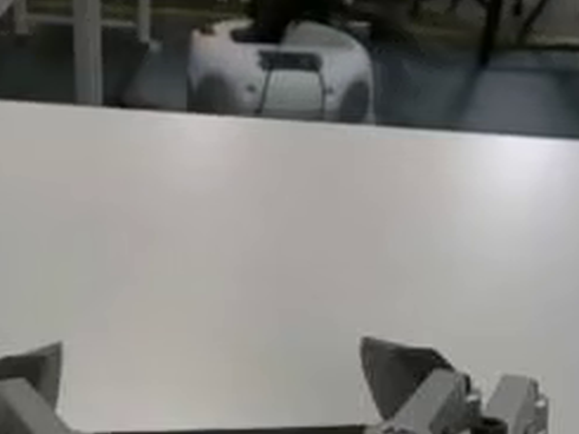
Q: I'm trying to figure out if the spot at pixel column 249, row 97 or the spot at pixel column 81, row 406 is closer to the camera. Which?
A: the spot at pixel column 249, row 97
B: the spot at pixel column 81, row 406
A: B
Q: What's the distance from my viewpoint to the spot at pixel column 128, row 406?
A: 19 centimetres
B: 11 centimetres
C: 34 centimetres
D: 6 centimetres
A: C
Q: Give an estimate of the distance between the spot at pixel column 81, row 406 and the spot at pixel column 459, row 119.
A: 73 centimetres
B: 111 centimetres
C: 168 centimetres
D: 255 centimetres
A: D
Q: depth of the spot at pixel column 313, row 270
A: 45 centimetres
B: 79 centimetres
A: A
